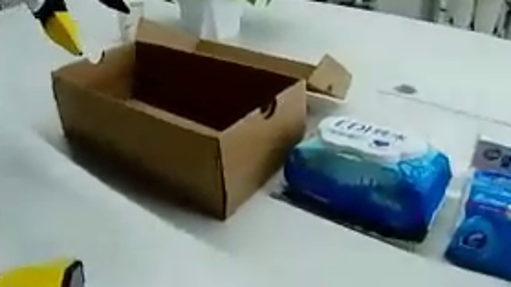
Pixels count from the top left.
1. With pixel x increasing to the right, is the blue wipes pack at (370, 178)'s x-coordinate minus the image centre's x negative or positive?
positive
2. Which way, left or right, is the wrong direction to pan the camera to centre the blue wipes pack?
left
